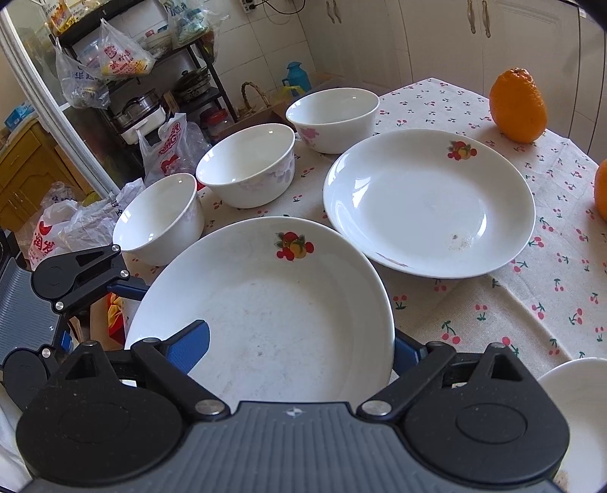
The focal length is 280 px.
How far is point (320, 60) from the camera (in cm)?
149.5
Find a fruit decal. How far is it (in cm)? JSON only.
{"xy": [291, 247], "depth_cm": 17.8}
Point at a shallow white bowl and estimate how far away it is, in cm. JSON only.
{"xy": [353, 110], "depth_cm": 31.3}
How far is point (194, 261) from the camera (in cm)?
18.7
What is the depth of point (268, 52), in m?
1.411
